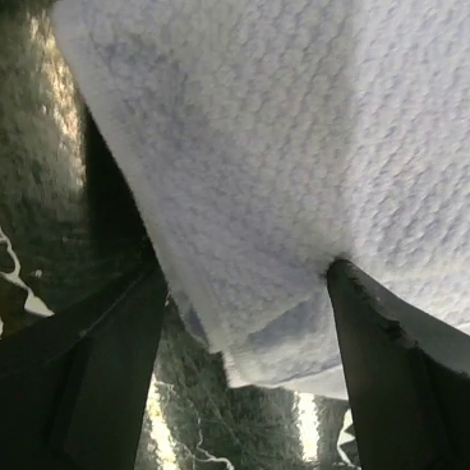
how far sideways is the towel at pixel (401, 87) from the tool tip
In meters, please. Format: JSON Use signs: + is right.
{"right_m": 0.040}

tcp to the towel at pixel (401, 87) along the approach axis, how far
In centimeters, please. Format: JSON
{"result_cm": 2.3}

